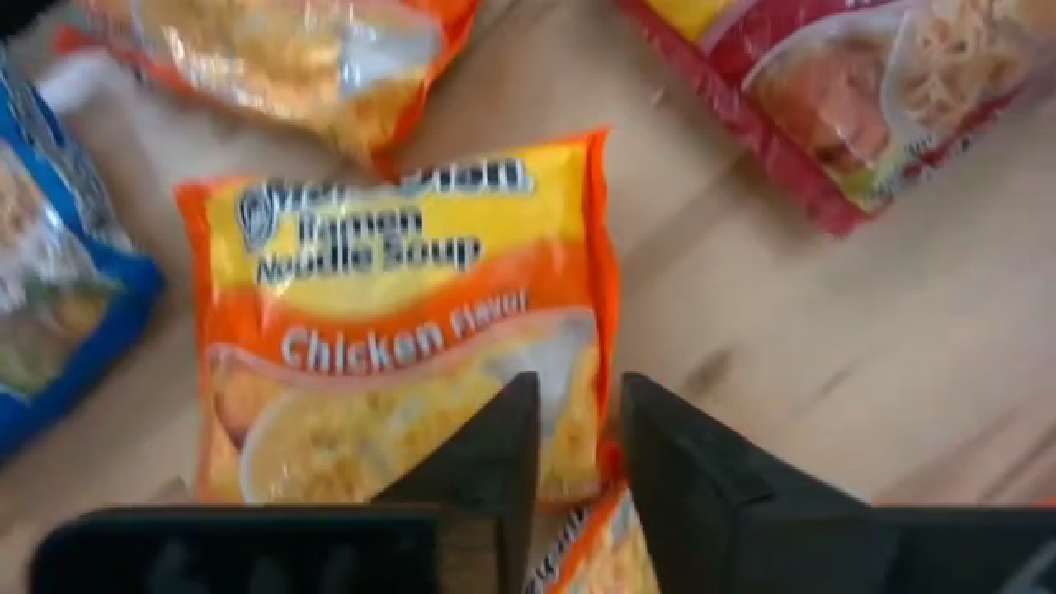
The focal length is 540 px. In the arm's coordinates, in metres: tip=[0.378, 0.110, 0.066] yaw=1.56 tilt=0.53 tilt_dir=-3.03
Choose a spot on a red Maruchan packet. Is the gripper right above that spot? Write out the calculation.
Red Maruchan packet: at (855, 88)
Going straight down, the gripper lands at: (580, 395)
Offset right in the picture: about 0.080 m
Offset up in the picture: about 0.087 m
Picture right, in the arm's axes = (cos(yaw), sin(yaw)) = (cos(1.56), sin(1.56)) = (0.011, 1.000)
Picture up, in the arm's axes = (-sin(yaw), cos(yaw)) = (-1.000, 0.011)
Move = offset right * picture right + offset up * picture up = 0.080 * (0.011, 1.000) + 0.087 * (-1.000, 0.011) = (-0.086, 0.081) m
Goal = tip + move = (0.378, 0.110) + (-0.086, 0.081) = (0.292, 0.191) m
Distance to move = sqrt((-0.086)^2 + 0.081^2) = 0.118 m
Lined up (within 0.02 m)? 0.118 >= 0.02, so no
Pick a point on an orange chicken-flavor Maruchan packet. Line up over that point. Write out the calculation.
Orange chicken-flavor Maruchan packet: at (419, 287)
Going straight down, the gripper lands at: (580, 395)
Offset right in the picture: about -0.042 m
Offset up in the picture: about 0.029 m
Picture right, in the arm's axes = (cos(yaw), sin(yaw)) = (cos(1.56), sin(1.56)) = (0.011, 1.000)
Picture up, in the arm's axes = (-sin(yaw), cos(yaw)) = (-1.000, 0.011)
Move = offset right * picture right + offset up * picture up = -0.042 * (0.011, 1.000) + 0.029 * (-1.000, 0.011) = (-0.029, -0.042) m
Goal = tip + move = (0.378, 0.110) + (-0.029, -0.042) = (0.349, 0.068) m
Distance to move = sqrt((-0.029)^2 + (-0.042)^2) = 0.051 m
Lined up before the move (within 0.02 m)? 0.051 >= 0.02, so no
